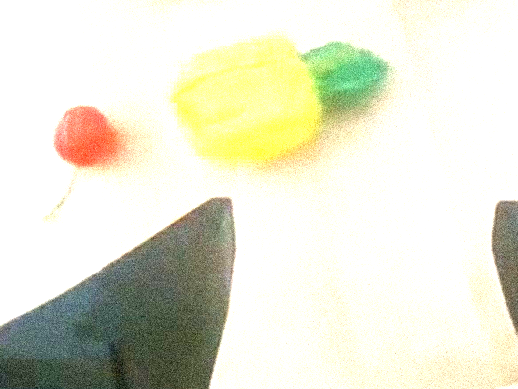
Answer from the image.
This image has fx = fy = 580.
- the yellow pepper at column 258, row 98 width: 4.3 centimetres
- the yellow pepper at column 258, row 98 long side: 7.5 centimetres
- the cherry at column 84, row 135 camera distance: 24.1 centimetres
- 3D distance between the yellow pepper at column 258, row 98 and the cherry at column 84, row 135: 8.7 centimetres
